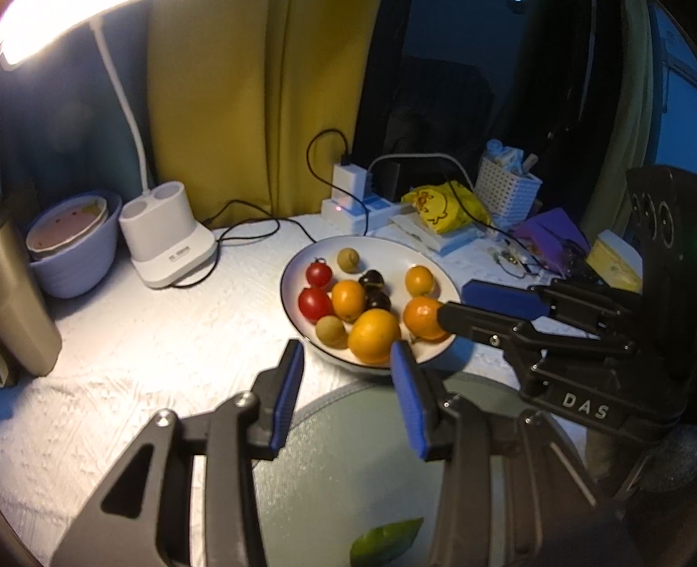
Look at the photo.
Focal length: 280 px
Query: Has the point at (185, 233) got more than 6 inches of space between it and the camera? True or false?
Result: True
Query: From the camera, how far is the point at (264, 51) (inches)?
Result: 8.0 inches
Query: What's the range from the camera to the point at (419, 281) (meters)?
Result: 0.277 meters
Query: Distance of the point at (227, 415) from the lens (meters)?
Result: 0.068 meters
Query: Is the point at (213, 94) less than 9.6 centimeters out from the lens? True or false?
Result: False
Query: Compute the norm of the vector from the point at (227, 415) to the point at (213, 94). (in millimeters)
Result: 306 millimeters
